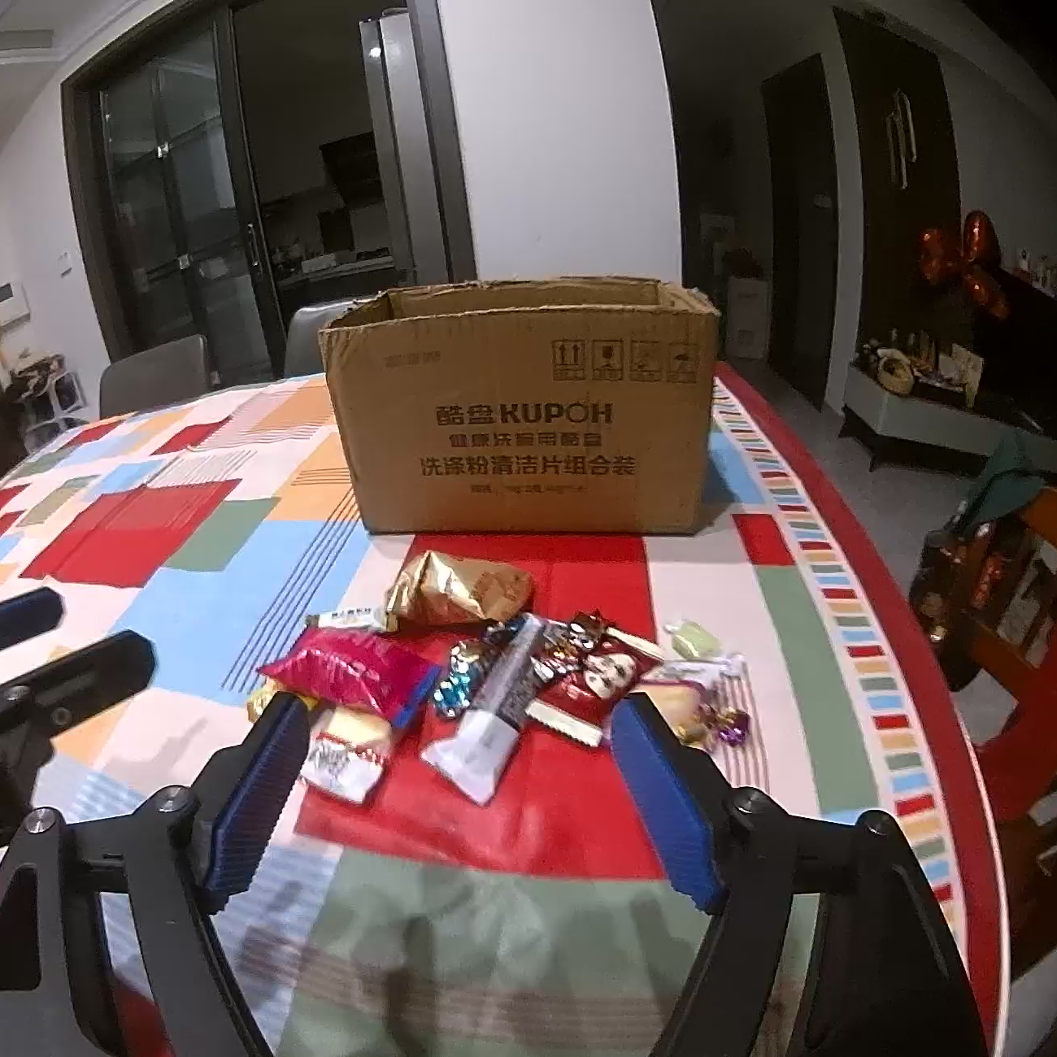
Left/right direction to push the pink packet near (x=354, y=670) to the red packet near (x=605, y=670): right.
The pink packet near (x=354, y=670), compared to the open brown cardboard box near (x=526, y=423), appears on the left side in the image.
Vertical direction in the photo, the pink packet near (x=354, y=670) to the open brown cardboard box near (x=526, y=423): up.
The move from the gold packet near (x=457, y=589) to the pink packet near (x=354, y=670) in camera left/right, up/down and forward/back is 5 cm left, 4 cm down and 3 cm back.
